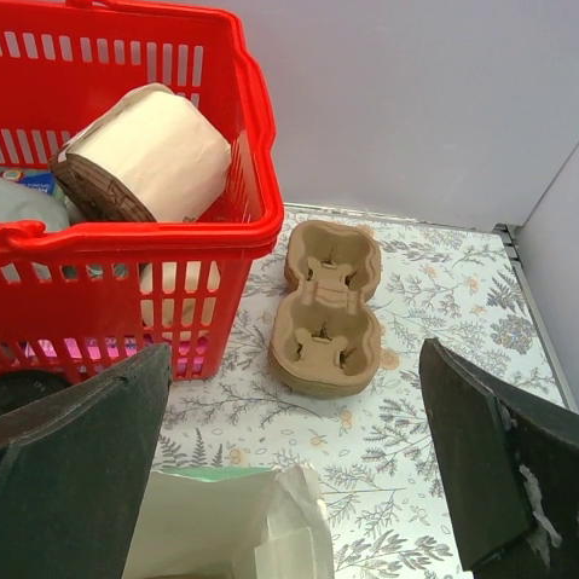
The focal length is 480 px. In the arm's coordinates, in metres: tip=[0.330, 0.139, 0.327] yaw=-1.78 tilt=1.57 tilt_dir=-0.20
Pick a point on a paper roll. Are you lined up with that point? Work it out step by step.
Paper roll: pixel (151, 161)
Where the gripper would land if lowered vertically: (243, 561)
Gap right in the image ≈ -0.105 m
Gap up in the image ≈ 0.244 m
Image right, in the arm's axes = (cos(yaw), sin(yaw)) = (cos(-1.78), sin(-1.78)) = (-0.208, -0.978)
Image up, in the arm's axes = (-sin(yaw), cos(yaw)) = (0.978, -0.208)
Move = gap right * image right + gap up * image up = -0.105 * (-0.208, -0.978) + 0.244 * (0.978, -0.208) = (0.260, 0.052) m
Target = tip + move = (0.330, 0.139) + (0.260, 0.052) = (0.590, 0.191) m
Length of the move = sqrt(0.260^2 + 0.052^2) = 0.265 m
Lined up (within 0.02 m)? 0.265 >= 0.02, so no
